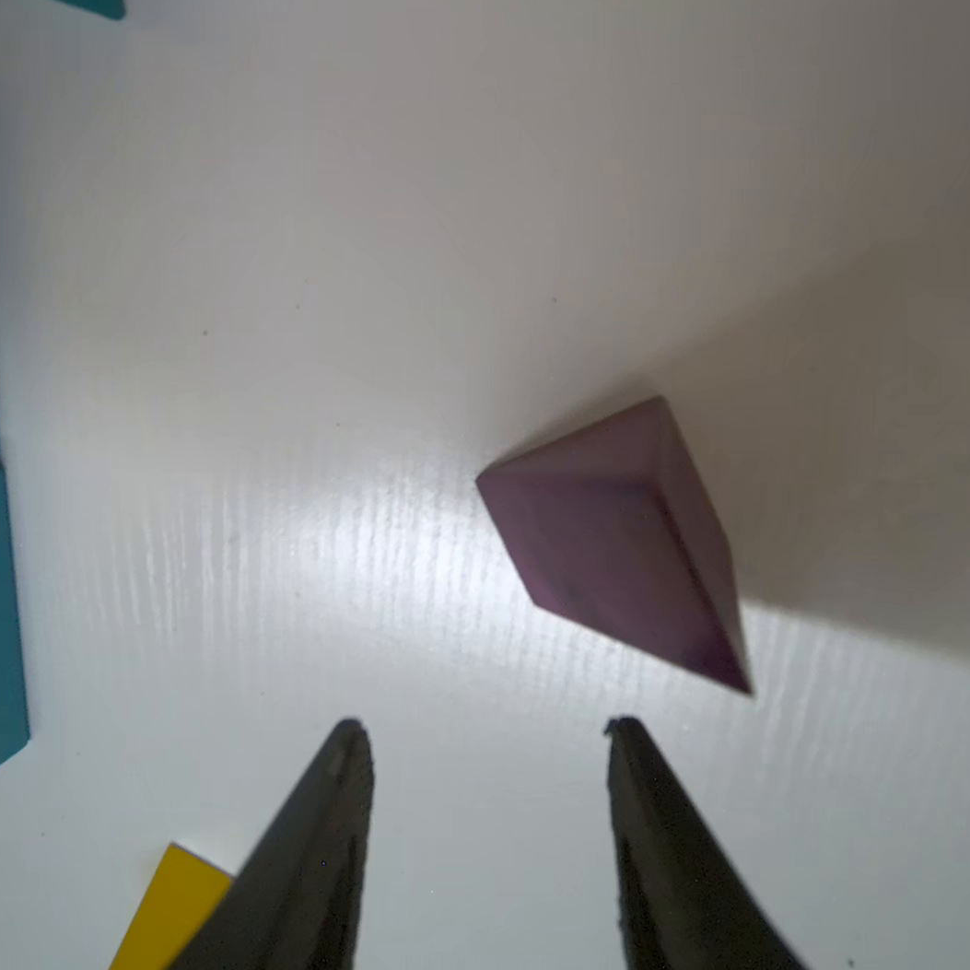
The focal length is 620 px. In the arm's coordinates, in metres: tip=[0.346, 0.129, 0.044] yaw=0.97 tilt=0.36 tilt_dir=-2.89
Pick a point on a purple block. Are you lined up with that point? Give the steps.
Purple block: at (603, 515)
Where the gripper would land: (531, 621)
Error right in the picture ≈ 0.015 m
Error up in the picture ≈ 0.032 m
Picture right, in the arm's axes = (cos(yaw), sin(yaw)) = (cos(0.97), sin(0.97)) = (0.565, 0.825)
Picture up, in the arm's axes = (-sin(yaw), cos(yaw)) = (-0.825, 0.565)
Move = error right * picture right + error up * picture up = 0.015 * (0.565, 0.825) + 0.032 * (-0.825, 0.565) = (-0.018, 0.030) m
Goal = tip + move = (0.346, 0.129) + (-0.018, 0.030) = (0.328, 0.159) m
Distance to move = sqrt((-0.018)^2 + 0.030^2) = 0.035 m
Lined up (within 0.02 m)? 0.035 >= 0.02, so no
